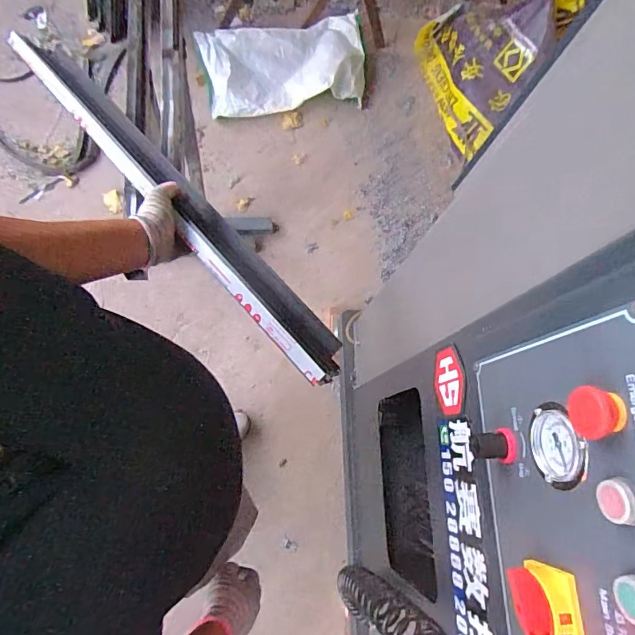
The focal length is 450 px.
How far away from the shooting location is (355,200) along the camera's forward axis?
181.7 centimetres

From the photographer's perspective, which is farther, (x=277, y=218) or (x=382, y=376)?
(x=277, y=218)

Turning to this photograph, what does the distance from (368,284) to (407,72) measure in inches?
39.86

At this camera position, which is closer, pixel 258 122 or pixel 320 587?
pixel 320 587

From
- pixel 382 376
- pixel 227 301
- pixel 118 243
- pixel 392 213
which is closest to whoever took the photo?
pixel 118 243

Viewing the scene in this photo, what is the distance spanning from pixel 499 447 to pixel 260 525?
1179 mm

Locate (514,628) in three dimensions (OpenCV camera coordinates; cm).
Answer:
(21.2, 33.6, 48.9)

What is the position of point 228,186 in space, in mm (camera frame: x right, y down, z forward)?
(-344, -506, 1741)

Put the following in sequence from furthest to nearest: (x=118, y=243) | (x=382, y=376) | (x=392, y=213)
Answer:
(x=392, y=213)
(x=382, y=376)
(x=118, y=243)

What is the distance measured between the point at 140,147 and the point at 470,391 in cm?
67.6

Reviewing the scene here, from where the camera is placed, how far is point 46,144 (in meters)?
1.685

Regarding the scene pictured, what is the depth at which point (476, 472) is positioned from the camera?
593mm

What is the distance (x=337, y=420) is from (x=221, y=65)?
5.029 feet

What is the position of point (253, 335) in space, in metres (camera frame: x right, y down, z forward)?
(-0.229, 0.066, 1.615)

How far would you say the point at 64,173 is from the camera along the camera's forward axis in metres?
1.678

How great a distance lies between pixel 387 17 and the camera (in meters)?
2.190

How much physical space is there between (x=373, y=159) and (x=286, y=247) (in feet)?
1.774

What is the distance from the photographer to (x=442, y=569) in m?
0.846

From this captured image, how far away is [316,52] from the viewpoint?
193.7cm

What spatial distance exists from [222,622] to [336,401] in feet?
3.250

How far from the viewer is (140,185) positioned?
70.4 centimetres

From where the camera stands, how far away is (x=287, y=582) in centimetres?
142.0

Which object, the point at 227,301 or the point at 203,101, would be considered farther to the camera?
the point at 203,101
